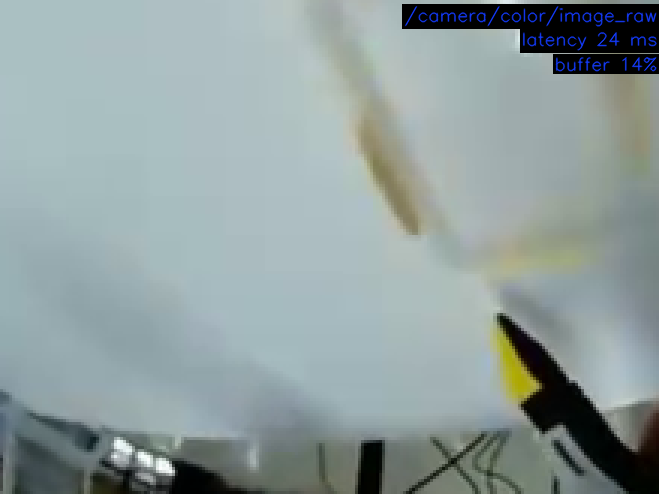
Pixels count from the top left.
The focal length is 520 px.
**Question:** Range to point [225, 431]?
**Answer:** ~62.5 centimeters

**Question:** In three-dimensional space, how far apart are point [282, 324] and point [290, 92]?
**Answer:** ~19.6 centimeters

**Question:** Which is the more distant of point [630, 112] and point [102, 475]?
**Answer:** point [102, 475]

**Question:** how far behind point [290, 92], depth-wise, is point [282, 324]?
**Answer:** ~15.5 centimeters

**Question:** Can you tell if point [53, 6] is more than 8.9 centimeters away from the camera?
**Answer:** yep

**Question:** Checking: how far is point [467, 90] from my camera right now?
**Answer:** ~19.3 centimeters

